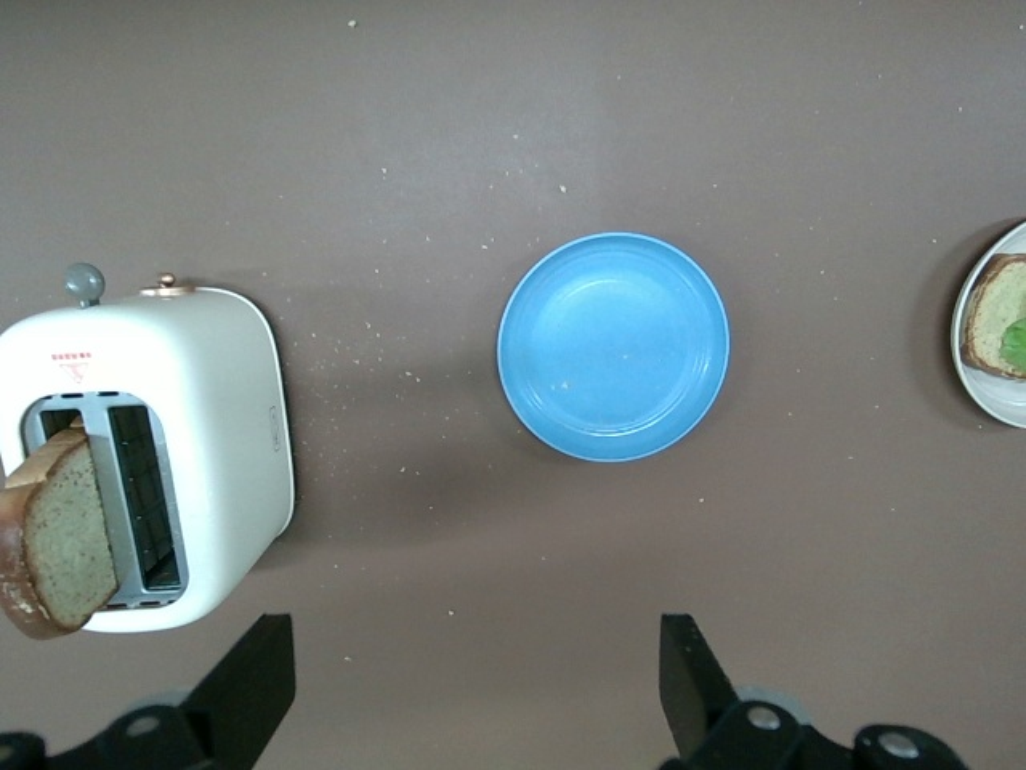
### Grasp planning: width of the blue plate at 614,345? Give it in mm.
200mm wide.

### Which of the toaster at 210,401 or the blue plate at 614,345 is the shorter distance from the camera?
The toaster is the nearer one.

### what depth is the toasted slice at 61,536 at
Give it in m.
I'd say 0.360m.

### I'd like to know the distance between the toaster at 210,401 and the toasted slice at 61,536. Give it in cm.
It comes to 11.2cm.

